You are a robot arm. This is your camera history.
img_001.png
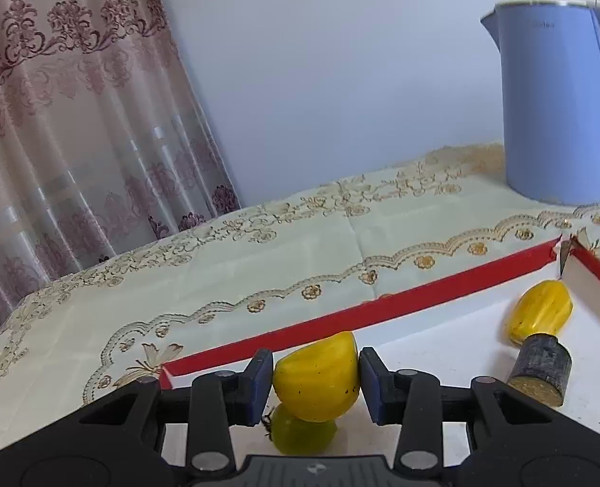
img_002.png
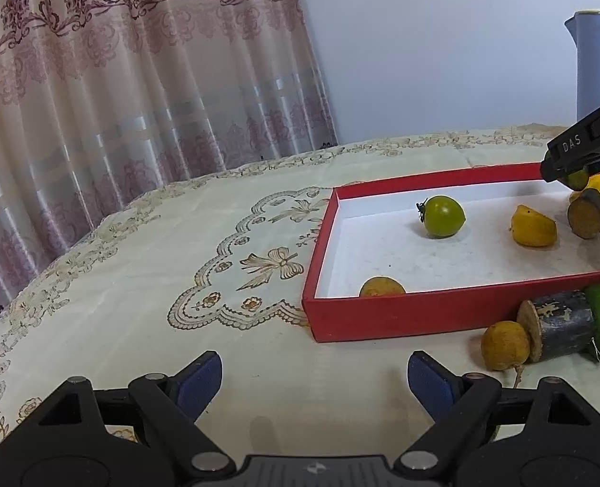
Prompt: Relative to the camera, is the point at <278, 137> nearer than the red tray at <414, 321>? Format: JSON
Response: {"estimate": false}

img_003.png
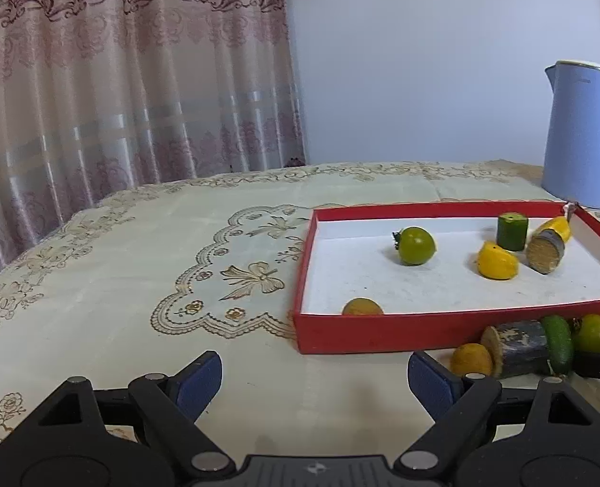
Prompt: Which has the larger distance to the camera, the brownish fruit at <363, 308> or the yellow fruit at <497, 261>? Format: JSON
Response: {"estimate": "yellow fruit"}

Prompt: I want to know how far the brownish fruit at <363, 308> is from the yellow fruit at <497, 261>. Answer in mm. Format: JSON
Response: {"estimate_mm": 141}

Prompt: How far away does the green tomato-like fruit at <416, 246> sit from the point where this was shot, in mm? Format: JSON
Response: {"estimate_mm": 304}

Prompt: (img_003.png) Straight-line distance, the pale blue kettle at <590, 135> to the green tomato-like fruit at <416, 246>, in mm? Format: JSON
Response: {"estimate_mm": 386}

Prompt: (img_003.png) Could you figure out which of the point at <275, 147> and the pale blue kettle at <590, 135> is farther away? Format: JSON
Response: {"estimate": "point at <275, 147>"}

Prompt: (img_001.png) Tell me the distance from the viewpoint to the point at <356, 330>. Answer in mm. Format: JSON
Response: {"estimate_mm": 232}

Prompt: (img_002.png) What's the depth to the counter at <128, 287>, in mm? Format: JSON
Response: {"estimate_mm": 359}

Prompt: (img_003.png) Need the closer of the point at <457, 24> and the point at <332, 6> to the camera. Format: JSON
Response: {"estimate": "point at <457, 24>"}

